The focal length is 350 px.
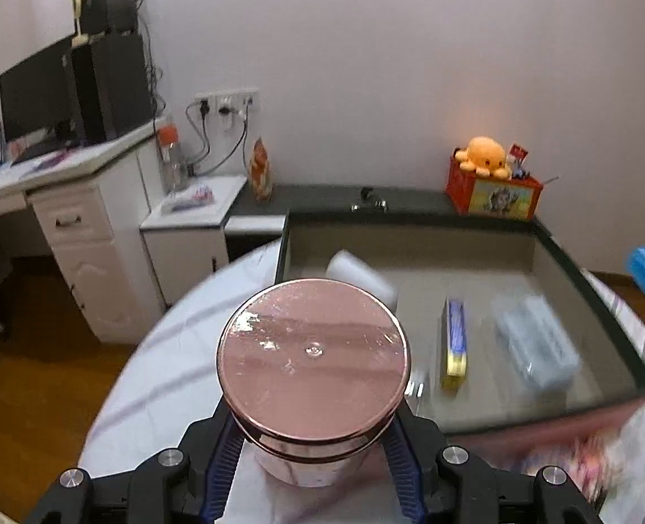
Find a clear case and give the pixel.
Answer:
(534, 345)

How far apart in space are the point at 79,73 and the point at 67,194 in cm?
40.5

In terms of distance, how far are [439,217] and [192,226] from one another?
0.877m

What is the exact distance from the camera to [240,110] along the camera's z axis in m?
1.191

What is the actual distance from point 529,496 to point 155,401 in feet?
0.767

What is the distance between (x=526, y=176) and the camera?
3.773 feet

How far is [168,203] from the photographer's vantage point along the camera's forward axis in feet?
3.700

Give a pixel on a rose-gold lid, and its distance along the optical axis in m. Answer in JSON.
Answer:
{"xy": [314, 356], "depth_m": 0.084}

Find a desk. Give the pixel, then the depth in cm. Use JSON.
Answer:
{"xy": [53, 185], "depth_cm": 78.5}

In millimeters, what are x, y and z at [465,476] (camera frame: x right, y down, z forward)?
(33, 48, 63)

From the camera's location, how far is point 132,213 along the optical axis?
3.288 ft

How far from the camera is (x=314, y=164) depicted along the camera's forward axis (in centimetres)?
130.6

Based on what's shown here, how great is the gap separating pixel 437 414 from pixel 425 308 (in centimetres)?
10.9

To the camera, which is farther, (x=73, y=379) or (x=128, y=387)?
(x=73, y=379)

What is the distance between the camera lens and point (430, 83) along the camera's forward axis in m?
1.111

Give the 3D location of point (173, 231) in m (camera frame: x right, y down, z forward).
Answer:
(-0.478, -0.107, 1.049)

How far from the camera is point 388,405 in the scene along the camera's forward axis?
76 millimetres

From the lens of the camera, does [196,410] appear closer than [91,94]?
Yes

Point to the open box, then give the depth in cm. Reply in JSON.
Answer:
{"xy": [593, 291], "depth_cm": 23.9}

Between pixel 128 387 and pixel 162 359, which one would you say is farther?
pixel 162 359

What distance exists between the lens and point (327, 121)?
1217 millimetres
